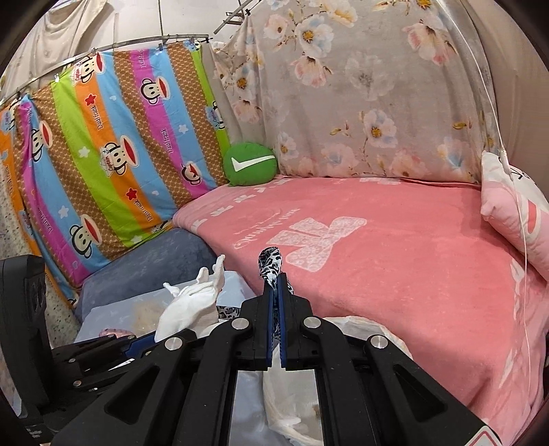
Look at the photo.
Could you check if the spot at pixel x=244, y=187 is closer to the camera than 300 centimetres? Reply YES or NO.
YES
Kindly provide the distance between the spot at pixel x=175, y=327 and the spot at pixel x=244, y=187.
About 1.202 metres.
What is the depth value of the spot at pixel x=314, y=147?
Roughly 1.051 metres from the viewpoint.
